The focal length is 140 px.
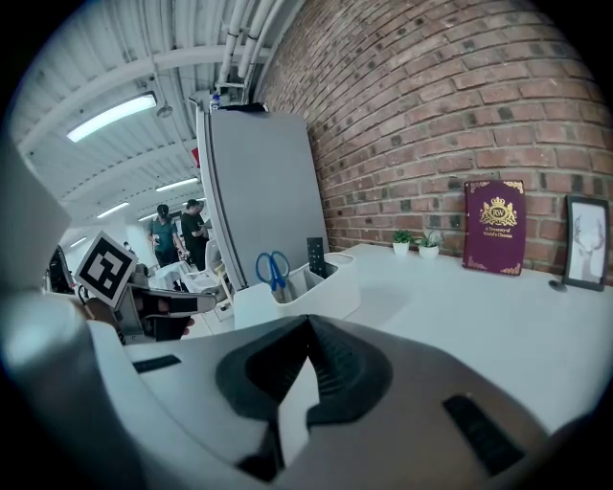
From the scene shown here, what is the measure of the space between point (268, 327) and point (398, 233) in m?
0.526

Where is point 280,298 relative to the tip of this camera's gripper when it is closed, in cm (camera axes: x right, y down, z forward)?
(-4.6, 4.7, 15.2)

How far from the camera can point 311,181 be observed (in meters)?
0.747

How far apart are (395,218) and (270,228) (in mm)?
538

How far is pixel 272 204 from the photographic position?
65.0 cm

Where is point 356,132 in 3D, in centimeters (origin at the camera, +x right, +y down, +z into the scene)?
(21.2, -49.3, 52.5)

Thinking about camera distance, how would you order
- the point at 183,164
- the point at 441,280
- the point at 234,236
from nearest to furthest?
1. the point at 441,280
2. the point at 234,236
3. the point at 183,164

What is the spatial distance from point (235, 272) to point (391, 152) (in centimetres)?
79.2

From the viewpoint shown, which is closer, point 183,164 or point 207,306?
point 207,306

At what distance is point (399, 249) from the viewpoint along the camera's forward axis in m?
0.461

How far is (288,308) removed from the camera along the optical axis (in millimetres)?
213

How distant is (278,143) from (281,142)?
0.057 feet

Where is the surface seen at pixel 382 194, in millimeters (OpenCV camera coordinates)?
(302, -203, 535)

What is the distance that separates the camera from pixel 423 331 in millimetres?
178

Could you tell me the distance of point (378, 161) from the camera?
49.7cm

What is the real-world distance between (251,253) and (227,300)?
82.6cm

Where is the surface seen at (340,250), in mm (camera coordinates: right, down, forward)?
(197, 36, 878)

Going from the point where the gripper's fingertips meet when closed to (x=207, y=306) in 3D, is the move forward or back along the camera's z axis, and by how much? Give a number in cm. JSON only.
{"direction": "forward", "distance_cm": 7.4}

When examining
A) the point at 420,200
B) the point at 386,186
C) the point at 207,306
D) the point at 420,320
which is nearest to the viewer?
the point at 207,306

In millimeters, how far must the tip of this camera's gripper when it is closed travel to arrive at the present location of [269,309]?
275

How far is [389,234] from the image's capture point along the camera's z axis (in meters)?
0.563

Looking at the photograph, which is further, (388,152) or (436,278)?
(388,152)

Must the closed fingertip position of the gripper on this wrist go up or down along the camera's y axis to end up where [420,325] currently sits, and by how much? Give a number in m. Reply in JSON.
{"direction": "down", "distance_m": 0.086}

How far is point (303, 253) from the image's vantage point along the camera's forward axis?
2.504ft

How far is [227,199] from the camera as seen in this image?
0.543m

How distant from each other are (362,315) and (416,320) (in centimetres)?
10.1

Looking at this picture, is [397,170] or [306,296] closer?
[306,296]
